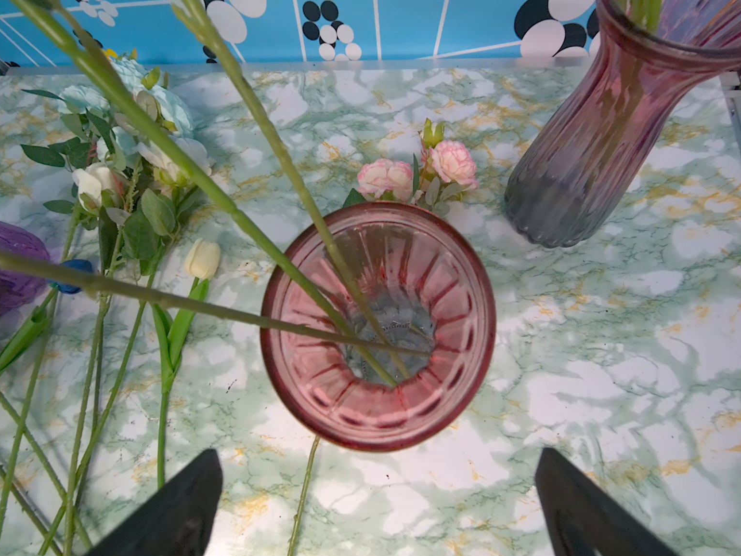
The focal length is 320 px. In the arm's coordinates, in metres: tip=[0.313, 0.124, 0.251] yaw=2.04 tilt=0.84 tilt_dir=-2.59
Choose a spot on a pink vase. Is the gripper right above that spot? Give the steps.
Pink vase: pixel (339, 408)
Spot straight below the gripper: (378, 456)
Offset right in the image ≈ -0.016 m
Offset up in the image ≈ 0.016 m
Image right, in the arm's axes = (cos(yaw), sin(yaw)) = (cos(2.04), sin(2.04)) = (-0.452, 0.892)
Image up, in the arm's axes = (-sin(yaw), cos(yaw)) = (-0.892, -0.452)
Move = offset right × image right + offset up × image up = -0.016 × (-0.452, 0.892) + 0.016 × (-0.892, -0.452) = (-0.007, -0.022) m
New position = tip + move = (0.313, 0.124) + (-0.007, -0.022) = (0.306, 0.102) m
Distance to move = √((-0.007)² + (-0.022)²) = 0.023 m
Lined up (within 0.02 m)? 0.023 ≥ 0.02, so no
